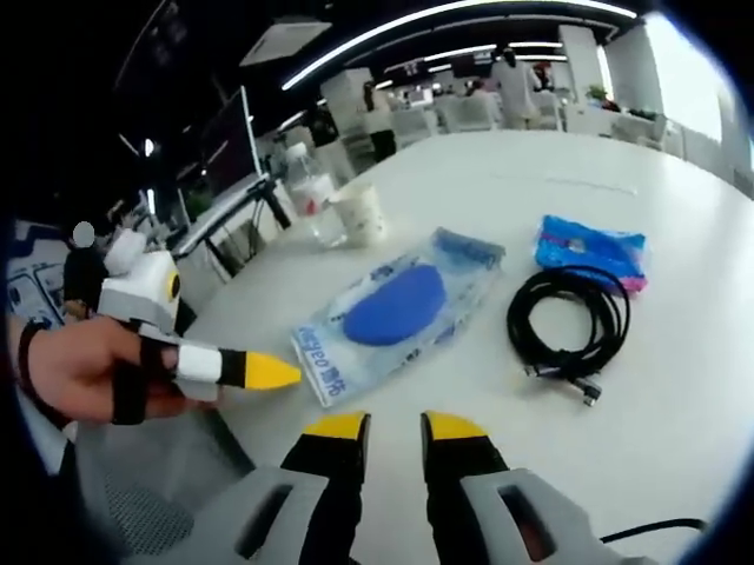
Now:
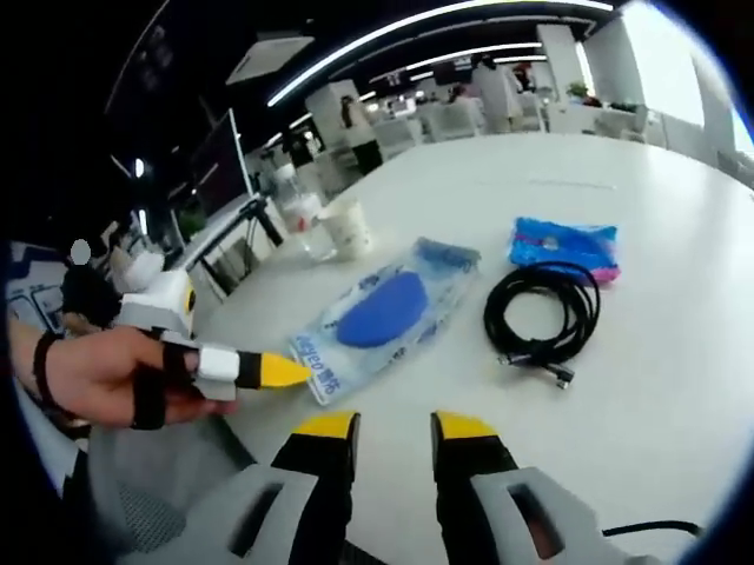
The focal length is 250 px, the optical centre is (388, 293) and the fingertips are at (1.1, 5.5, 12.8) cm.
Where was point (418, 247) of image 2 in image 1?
[437, 238]
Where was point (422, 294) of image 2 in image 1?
[440, 289]
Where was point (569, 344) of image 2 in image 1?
[597, 356]
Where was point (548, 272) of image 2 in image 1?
[574, 276]
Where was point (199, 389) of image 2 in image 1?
[179, 387]
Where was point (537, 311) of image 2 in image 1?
[563, 317]
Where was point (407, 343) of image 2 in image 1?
[422, 345]
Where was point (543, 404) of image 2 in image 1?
[567, 419]
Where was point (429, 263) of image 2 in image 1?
[448, 255]
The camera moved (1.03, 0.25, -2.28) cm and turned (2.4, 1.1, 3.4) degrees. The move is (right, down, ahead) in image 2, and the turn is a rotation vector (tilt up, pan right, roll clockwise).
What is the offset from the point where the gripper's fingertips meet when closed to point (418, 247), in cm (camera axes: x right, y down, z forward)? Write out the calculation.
Same point in image 1: (437, 238)
Lens distortion: small
Corrected for the turn = (437, 238) rotated by (-2.4, -1.1, -3.4) degrees = (429, 246)
Parallax in x = 429 - 418 = 11 px
Pixels from centre = 429 - 388 = 41 px
Depth = (focal length × move right - pixels from centre × move ahead) / parallax = (250 × 1.03 - 41 × (-2.28)) / 11 = (257.5 - (-93.48)) / 11 = 350.98 / 11 = 31.9 cm
Right of the camera ≈ 4.0 cm
Down from the camera ≈ -5.9 cm
From the fingertips = (right, down, depth) - fingertips = (4.0, -5.9, 31.9) - (1.1, 5.5, 12.8) = (2.9, -11.4, 19.1) cm
If I closed now, would that point be between the fingertips? no
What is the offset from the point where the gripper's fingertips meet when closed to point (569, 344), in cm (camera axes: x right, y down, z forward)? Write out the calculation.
Same point in image 1: (597, 356)
Lens distortion: too large to triangulate
Depth ≈ 15.4 cm
Right of the camera ≈ 14.1 cm
Down from the camera ≈ 4.0 cm
From the fingertips = (right, down, depth) - fingertips = (14.1, 4.0, 15.4) - (1.1, 5.5, 12.8) = (13.0, -1.5, 2.6) cm
If I closed now, would that point be between the fingertips? no
